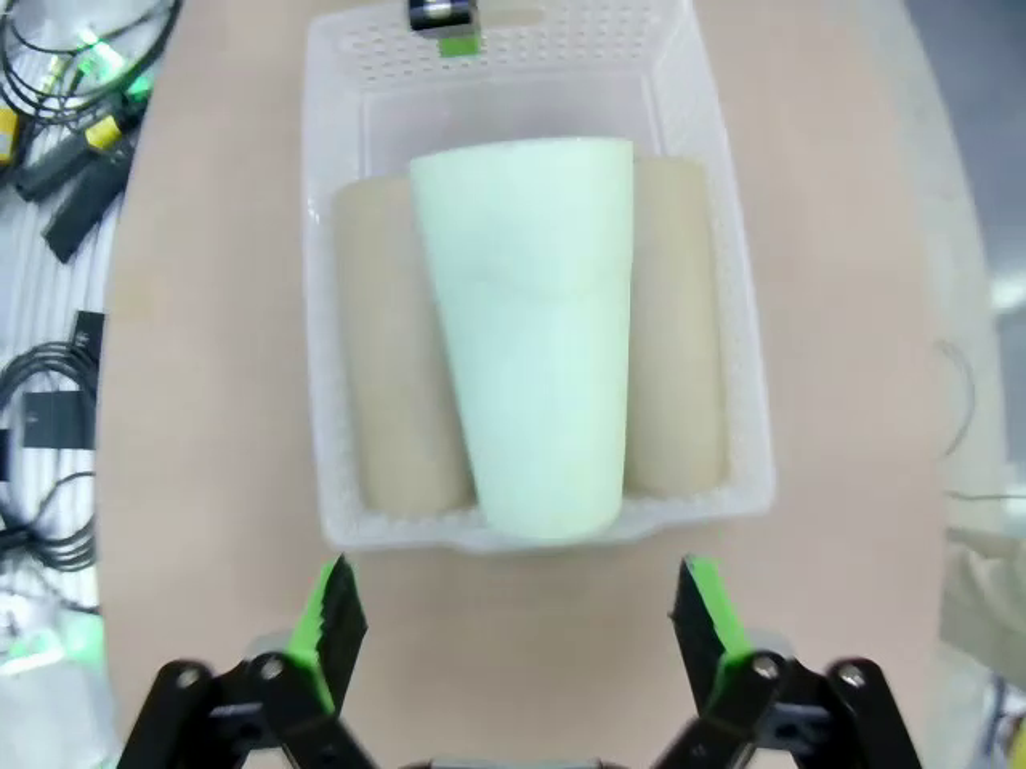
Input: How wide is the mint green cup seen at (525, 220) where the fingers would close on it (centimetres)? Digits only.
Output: 6.8
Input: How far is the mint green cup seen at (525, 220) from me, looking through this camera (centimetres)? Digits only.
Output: 18.0
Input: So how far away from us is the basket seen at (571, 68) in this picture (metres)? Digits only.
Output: 0.351
